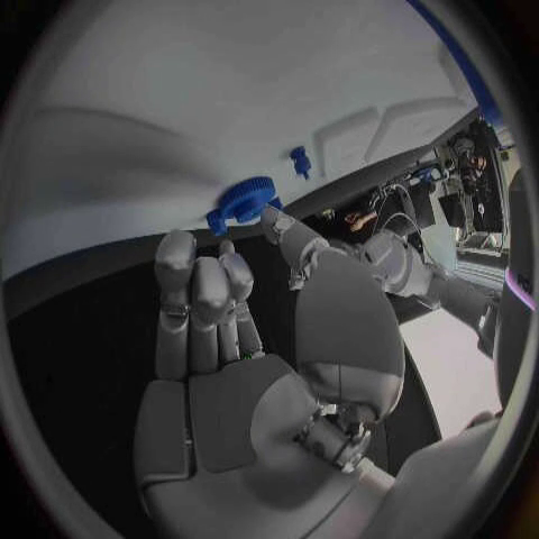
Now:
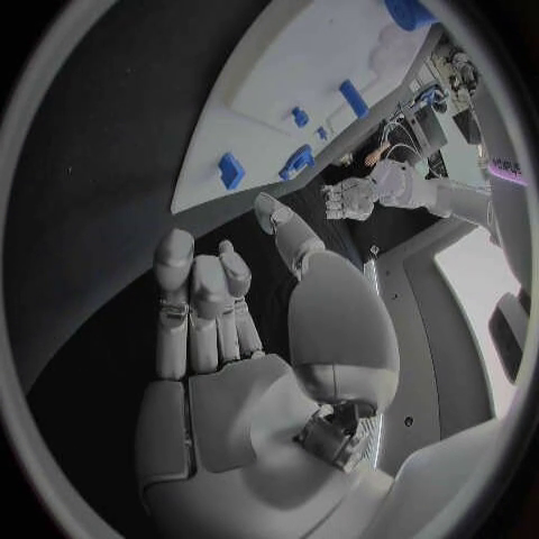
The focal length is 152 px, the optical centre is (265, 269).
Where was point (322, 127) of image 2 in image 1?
[304, 149]
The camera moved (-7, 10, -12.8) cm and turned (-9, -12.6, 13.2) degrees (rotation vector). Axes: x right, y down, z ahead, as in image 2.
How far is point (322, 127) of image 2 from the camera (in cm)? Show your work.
Same point in image 1: (304, 149)
Lens distortion: too large to triangulate
Depth ≈ 21.9 cm
